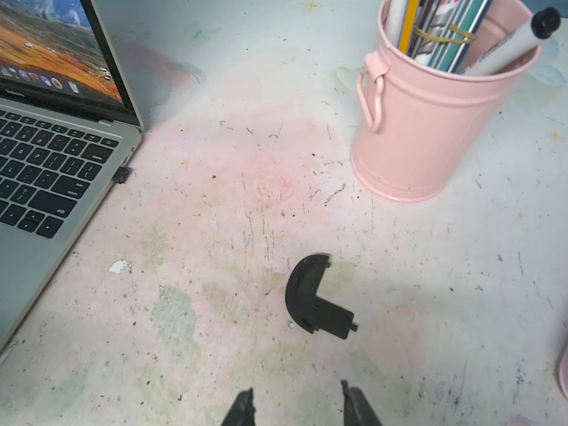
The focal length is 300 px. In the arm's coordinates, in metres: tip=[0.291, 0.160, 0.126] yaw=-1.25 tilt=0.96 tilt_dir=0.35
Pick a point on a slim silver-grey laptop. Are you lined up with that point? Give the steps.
Slim silver-grey laptop: pixel (4, 130)
Where the gripper would land if lowered straight down: (302, 402)
Gap right in the image ≈ -0.297 m
Gap up in the image ≈ 0.224 m
Image right, in the arm's axes = (cos(yaw), sin(yaw)) = (cos(-1.25), sin(-1.25)) = (0.315, -0.949)
Image up, in the arm's axes = (-sin(yaw), cos(yaw)) = (0.949, 0.315)
Move = gap right × image right + gap up × image up = -0.297 × (0.315, -0.949) + 0.224 × (0.949, 0.315) = (0.119, 0.352) m
Goal = tip + move = (0.291, 0.160) + (0.119, 0.352) = (0.410, 0.512) m
Distance to move = √(0.119² + 0.352²) = 0.372 m
Lined up (within 0.02 m)? 0.372 ≥ 0.02, so no
